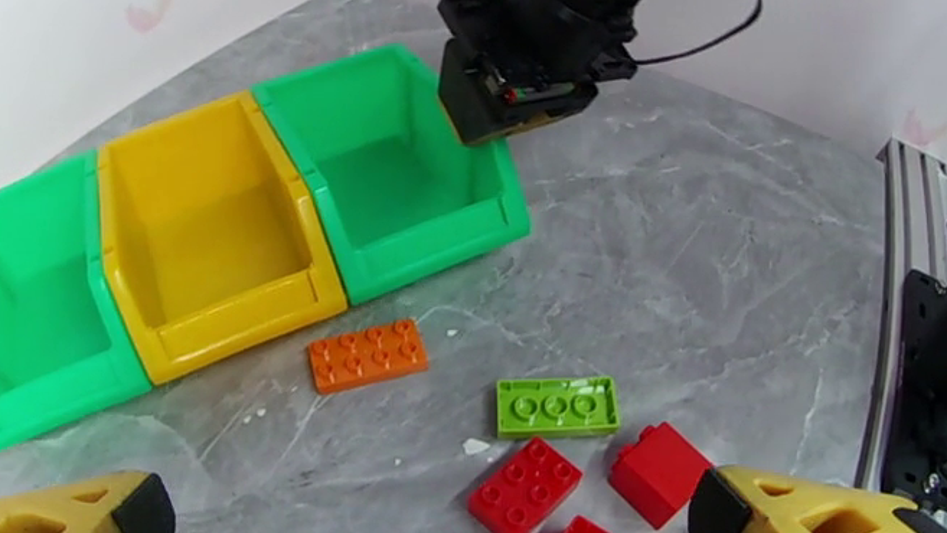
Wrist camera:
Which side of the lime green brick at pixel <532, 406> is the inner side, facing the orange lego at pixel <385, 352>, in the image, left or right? Left
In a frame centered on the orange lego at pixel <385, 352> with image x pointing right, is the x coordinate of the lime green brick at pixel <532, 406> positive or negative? Positive
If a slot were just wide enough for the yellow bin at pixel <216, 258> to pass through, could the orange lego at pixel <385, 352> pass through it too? Yes
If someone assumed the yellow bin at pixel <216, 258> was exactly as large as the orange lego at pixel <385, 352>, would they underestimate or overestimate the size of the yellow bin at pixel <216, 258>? Underestimate
